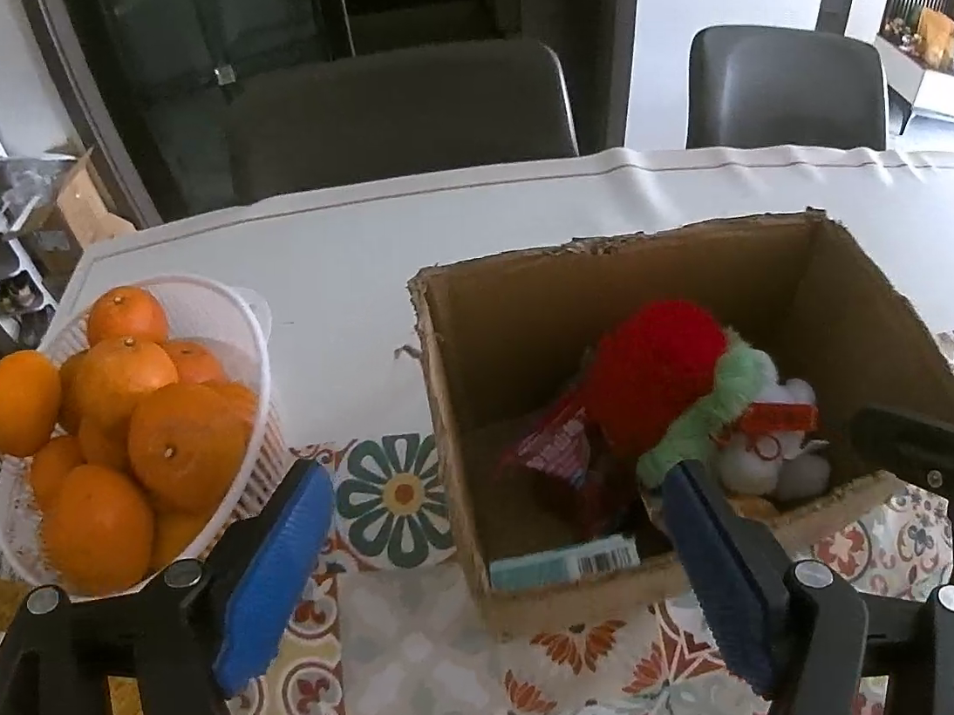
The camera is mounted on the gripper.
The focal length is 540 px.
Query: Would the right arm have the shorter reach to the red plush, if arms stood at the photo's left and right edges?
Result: Yes
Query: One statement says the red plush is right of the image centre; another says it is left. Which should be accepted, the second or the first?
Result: The first
